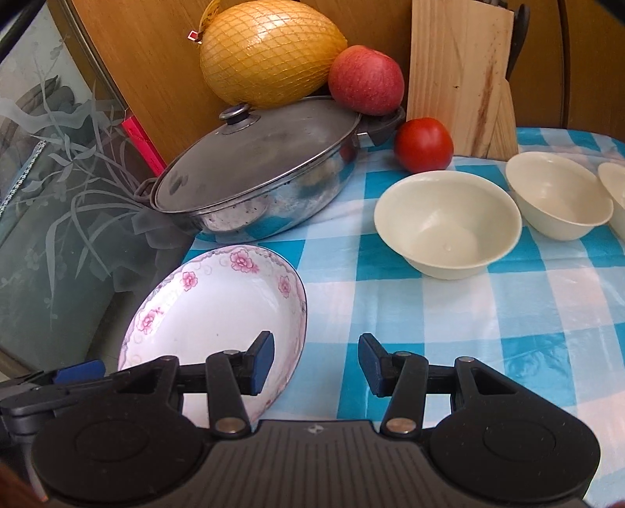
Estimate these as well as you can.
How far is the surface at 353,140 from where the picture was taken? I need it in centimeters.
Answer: 27.0 centimetres
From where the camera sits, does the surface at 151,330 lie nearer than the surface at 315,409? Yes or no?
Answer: No
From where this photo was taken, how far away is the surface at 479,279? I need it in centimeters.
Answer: 20.5 centimetres
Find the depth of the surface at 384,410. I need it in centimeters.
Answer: 16.8 centimetres
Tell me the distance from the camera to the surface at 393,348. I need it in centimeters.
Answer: 19.4 centimetres
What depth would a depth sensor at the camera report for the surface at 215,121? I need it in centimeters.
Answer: 44.4 centimetres
